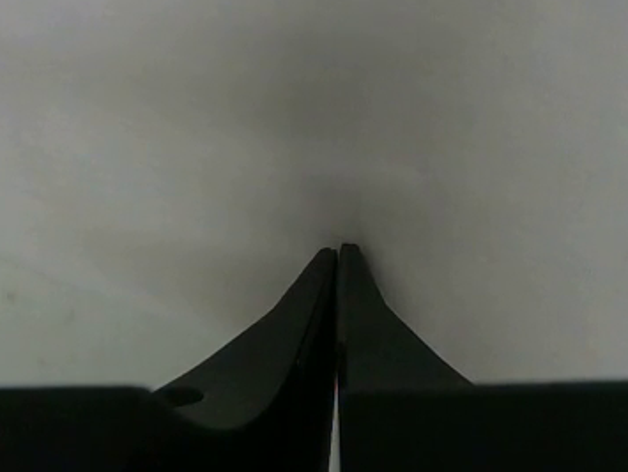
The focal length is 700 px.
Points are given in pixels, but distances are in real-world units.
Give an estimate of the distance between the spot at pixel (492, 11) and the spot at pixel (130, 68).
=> about 7.9 cm
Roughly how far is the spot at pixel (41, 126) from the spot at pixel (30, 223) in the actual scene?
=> about 2.5 cm
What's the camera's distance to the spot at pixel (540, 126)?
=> about 12.9 cm
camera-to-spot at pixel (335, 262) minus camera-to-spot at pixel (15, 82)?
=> about -2.5 cm
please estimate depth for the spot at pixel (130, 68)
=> about 15.3 cm
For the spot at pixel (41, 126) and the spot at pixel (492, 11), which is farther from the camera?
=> the spot at pixel (41, 126)
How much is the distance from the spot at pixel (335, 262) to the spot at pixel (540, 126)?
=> about 4.8 cm
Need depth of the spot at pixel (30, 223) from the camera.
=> about 17.6 cm
